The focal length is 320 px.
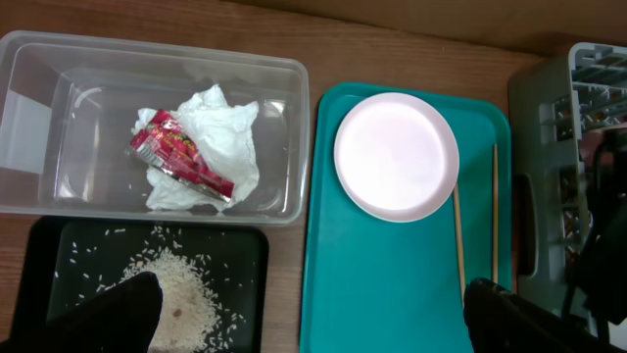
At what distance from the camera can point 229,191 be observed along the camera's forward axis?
0.377m

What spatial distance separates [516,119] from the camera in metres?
0.500

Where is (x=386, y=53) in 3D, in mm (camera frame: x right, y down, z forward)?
(113, -194, 498)

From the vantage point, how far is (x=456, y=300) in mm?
459

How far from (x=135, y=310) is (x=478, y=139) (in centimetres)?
52.4

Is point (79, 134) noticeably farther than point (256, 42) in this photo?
No

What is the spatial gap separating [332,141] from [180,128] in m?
0.204

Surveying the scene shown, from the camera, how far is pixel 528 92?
1.577 ft

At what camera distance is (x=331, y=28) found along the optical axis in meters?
0.489

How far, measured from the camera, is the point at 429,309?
0.452 metres

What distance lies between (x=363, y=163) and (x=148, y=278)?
0.396 metres

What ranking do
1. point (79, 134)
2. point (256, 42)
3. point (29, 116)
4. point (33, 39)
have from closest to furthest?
point (33, 39) < point (29, 116) < point (79, 134) < point (256, 42)

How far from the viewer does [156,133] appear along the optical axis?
376 mm

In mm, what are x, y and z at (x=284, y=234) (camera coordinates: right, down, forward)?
(-41, 79, 438)

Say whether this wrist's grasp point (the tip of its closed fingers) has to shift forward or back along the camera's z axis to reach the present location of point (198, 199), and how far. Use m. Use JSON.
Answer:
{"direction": "forward", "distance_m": 0.303}

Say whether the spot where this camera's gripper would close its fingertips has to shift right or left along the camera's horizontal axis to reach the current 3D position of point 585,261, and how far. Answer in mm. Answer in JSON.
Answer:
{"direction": "right", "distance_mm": 235}

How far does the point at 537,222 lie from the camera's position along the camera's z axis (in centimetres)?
45.5

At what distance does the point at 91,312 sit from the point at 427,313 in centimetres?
46.6

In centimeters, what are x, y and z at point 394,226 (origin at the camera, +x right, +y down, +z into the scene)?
(11.5, 7.1, 46.0)

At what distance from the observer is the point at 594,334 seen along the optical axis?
37.9 cm

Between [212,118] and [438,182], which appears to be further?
[438,182]

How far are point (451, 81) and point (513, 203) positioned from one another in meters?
0.215

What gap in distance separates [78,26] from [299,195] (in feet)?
1.260

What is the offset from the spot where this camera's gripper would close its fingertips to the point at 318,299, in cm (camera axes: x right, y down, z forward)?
(0.7, 13.2, 33.6)

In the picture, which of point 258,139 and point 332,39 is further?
point 332,39

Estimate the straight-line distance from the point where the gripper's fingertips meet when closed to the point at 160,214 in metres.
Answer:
0.334

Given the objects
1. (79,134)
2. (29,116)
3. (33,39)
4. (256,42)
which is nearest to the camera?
(33,39)
